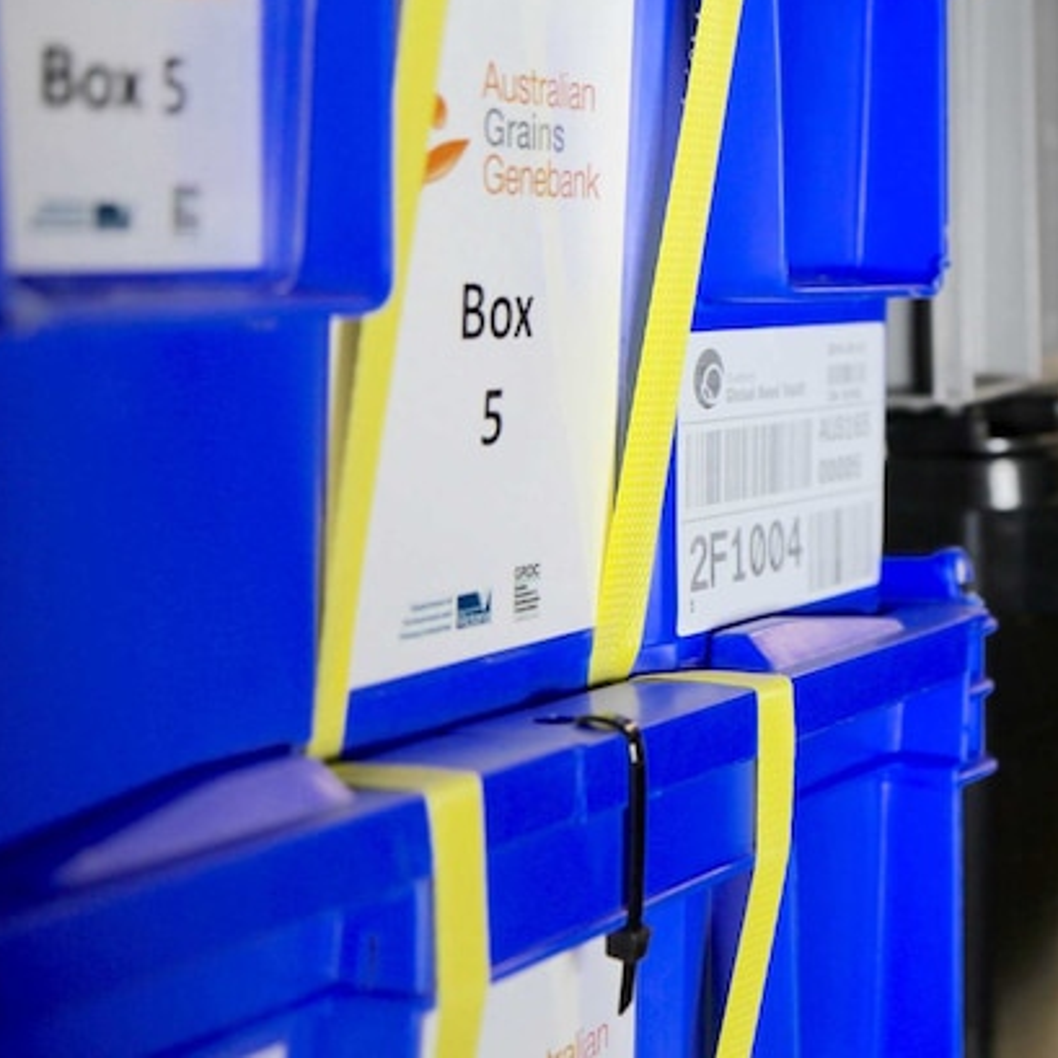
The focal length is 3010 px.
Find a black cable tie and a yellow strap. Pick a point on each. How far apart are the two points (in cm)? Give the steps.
Black cable tie: at (632, 854), depth ≈ 88.1 cm
Yellow strap: at (684, 231), depth ≈ 93.0 cm
Offset across the image ≈ 18.4 cm
Depth offset = 93.0 - 88.1 = 4.9 cm
Distance = √(offset across the image² + depth offset²) = √(18.4² + 4.9²) = 19.0 cm
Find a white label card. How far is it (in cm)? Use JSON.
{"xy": [505, 329], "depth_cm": 88.7}
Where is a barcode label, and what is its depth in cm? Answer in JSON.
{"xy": [779, 469], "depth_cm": 102.1}
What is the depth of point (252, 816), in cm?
77.6
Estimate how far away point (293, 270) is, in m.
0.782
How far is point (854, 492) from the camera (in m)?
1.073
